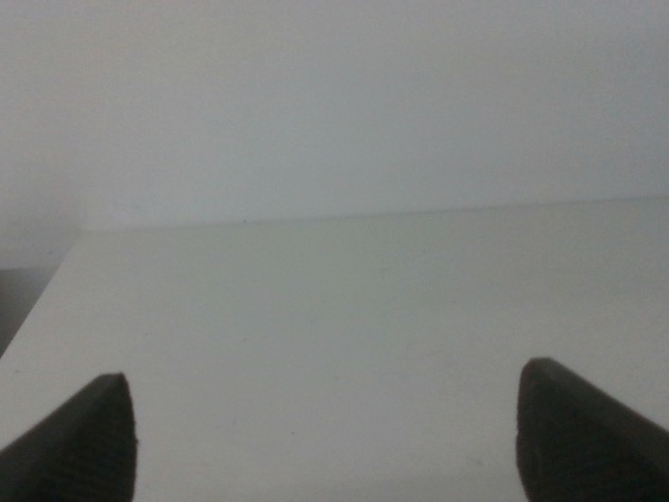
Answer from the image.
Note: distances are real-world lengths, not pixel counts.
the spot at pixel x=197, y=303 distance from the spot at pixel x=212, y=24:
10.1 in
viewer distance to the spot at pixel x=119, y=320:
19.8 in
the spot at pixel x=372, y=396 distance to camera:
15.9 in
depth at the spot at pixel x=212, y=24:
22.7 in
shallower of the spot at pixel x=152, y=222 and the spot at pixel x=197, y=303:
the spot at pixel x=197, y=303
